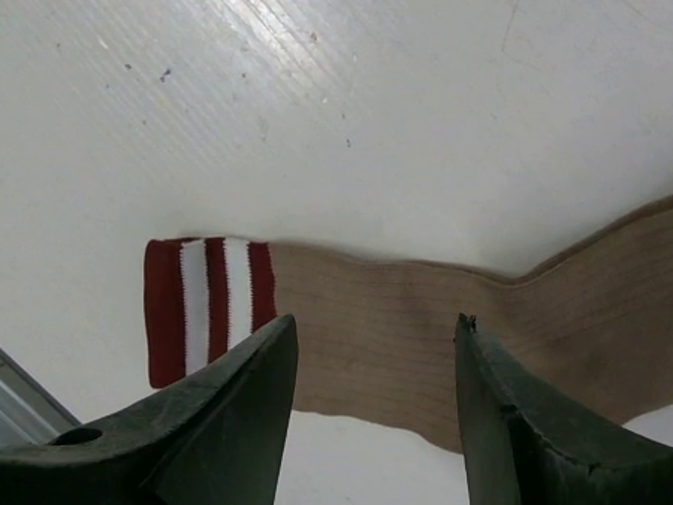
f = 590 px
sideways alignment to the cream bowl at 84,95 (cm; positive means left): Not in view
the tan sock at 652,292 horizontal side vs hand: right
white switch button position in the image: Not visible
